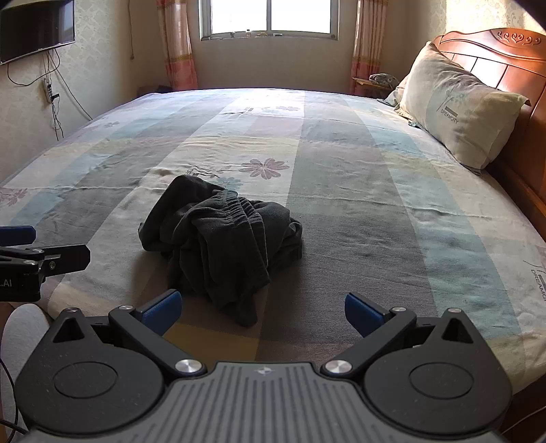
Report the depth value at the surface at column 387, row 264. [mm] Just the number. 353
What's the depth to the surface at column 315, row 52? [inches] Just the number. 79.2
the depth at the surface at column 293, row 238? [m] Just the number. 0.339
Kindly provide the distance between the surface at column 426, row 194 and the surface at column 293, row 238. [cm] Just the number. 39.1
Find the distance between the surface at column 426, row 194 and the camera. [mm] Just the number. 503
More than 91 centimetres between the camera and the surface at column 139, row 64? yes
